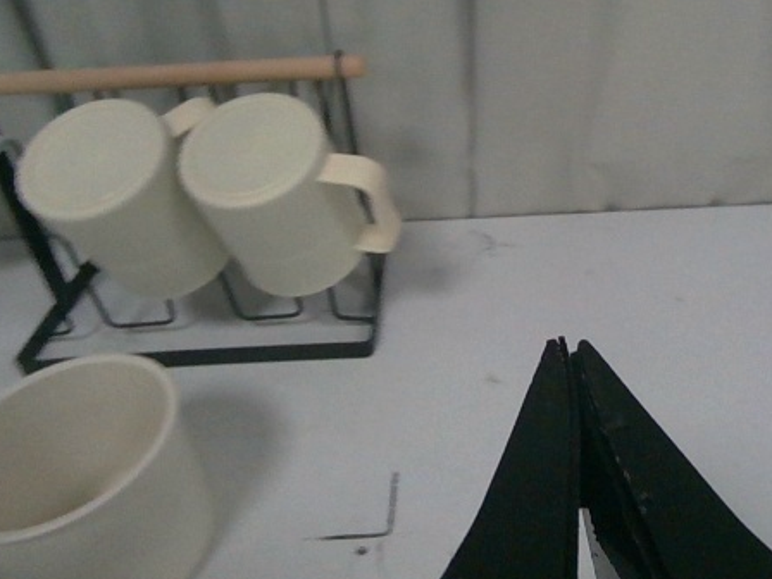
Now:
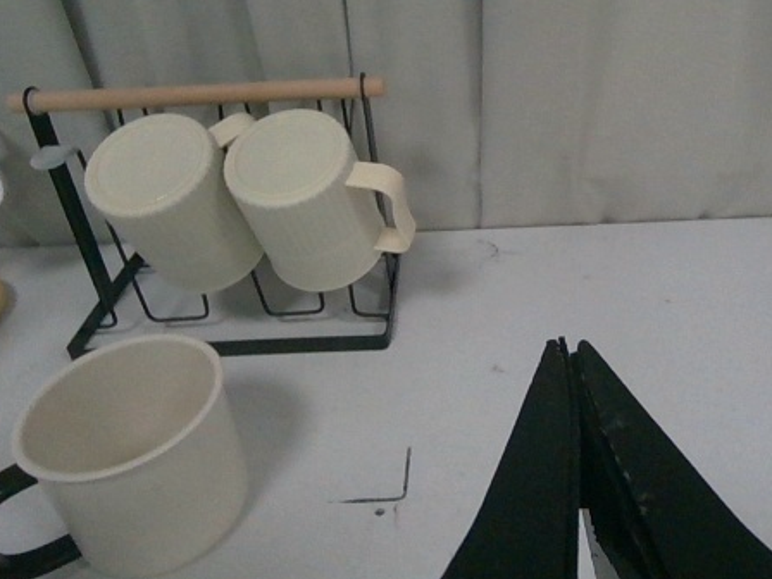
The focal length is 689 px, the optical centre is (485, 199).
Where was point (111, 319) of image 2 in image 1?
[65, 326]
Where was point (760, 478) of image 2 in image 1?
out of view
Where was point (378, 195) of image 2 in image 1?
[357, 191]
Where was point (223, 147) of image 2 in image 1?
[178, 137]
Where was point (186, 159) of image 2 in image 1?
[135, 152]
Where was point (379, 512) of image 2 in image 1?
[361, 551]
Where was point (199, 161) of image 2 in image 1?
[149, 154]
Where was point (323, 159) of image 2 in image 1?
[291, 152]
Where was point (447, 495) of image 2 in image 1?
[437, 530]
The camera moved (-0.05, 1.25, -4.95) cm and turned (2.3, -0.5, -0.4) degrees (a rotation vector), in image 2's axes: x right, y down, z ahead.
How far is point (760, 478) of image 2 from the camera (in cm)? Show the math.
Same point in image 1: out of view, so can't triangulate
Depth ≈ 38.6 cm
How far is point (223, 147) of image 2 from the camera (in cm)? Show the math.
Same point in image 1: (178, 137)
Lens distortion: small
Corrected for the turn = (178, 137) rotated by (-2.3, 0.5, 0.4) degrees = (186, 163)
Parallax in x = 186 - 223 = -37 px
Pixels from centre = 186 - 485 = -299 px
Depth = (focal length × move right - pixels from centre × move ahead) / parallax = (689 × (-0.05) - (-299) × (-4.95)) / (-37) = (-34.45 - 1480.05) / (-37) = -1514.5 / (-37) = 40.9 cm
